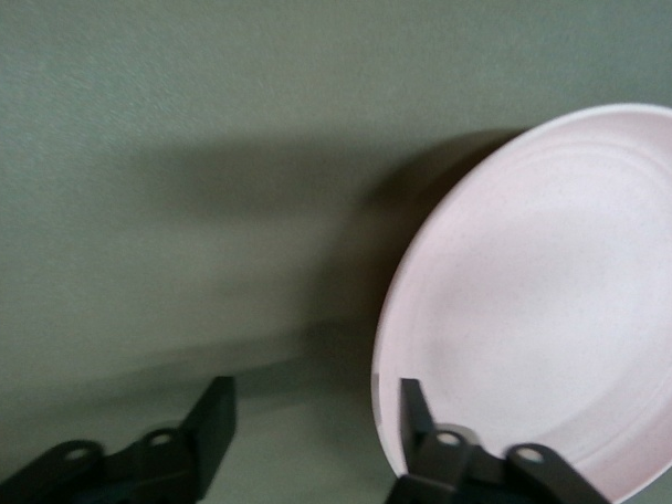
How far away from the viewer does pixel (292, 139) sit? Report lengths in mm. I'd say 159 mm.
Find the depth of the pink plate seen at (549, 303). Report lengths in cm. Approximately 20.1 cm.
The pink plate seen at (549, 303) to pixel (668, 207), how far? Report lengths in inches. Estimated: 2.9 in.
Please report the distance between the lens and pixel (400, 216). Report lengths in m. Maybe 0.177 m.
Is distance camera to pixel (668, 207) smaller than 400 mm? Yes
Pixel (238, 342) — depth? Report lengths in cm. Pixel (238, 342) sits about 17.3 cm away.
